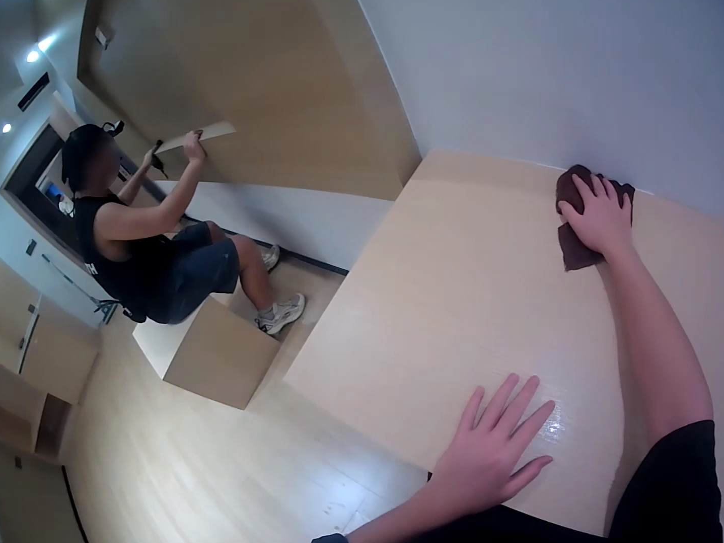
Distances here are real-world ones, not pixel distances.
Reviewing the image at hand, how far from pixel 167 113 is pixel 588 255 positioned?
5.893 feet

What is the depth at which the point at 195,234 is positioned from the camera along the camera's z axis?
1.227m

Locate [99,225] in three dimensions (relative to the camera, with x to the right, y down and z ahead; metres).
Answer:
(-0.801, -0.146, 0.691)

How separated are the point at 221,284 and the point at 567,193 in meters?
1.085

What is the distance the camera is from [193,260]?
1030mm

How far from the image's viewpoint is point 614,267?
27.2 cm

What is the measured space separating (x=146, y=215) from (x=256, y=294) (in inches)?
21.67

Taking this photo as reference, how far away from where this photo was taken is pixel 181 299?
0.987m

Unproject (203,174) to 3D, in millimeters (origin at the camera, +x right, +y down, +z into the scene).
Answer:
(-665, -407, 1139)

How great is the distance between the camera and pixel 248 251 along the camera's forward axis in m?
1.106

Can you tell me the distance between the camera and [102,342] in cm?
183.8

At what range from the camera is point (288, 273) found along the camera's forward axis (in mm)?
1620

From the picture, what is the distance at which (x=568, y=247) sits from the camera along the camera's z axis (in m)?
0.347

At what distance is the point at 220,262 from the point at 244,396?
24.33 inches

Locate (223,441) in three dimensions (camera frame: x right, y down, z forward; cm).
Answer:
(-62.4, 74.2, 112.9)

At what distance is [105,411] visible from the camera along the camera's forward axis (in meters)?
1.311
